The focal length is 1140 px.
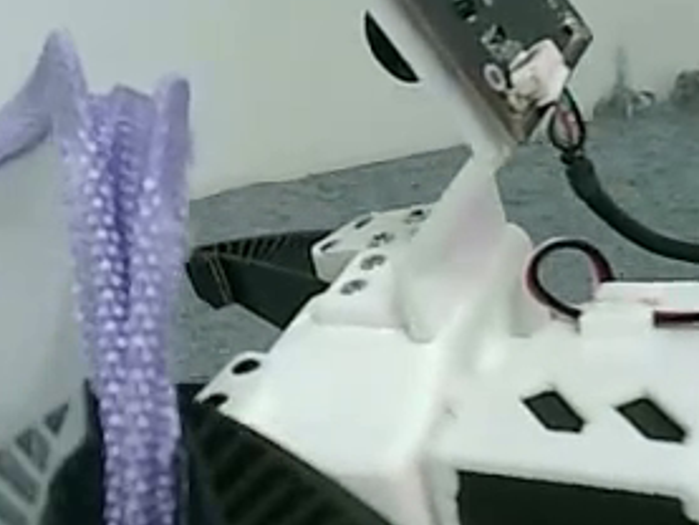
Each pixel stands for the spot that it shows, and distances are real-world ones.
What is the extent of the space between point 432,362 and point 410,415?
0.01m

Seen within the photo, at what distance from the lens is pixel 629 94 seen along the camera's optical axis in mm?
839

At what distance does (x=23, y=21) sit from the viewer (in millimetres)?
547

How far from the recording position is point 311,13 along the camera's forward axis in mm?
647

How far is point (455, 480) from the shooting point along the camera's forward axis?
0.19 m

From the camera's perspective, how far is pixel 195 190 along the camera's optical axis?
665 millimetres

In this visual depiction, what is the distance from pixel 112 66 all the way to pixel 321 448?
43.4 centimetres

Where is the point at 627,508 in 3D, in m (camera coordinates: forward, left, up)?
(0.187, -0.043, -0.038)

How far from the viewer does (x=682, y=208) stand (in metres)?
0.73

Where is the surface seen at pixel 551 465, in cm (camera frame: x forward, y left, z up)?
(19.0, -3.2, -3.2)

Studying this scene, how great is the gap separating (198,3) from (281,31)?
0.197 feet

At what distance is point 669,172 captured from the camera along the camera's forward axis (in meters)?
0.77

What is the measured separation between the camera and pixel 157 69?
60.6 cm

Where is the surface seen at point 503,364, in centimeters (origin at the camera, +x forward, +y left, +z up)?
(22.0, -2.9, -1.9)

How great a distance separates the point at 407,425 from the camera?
19.7cm
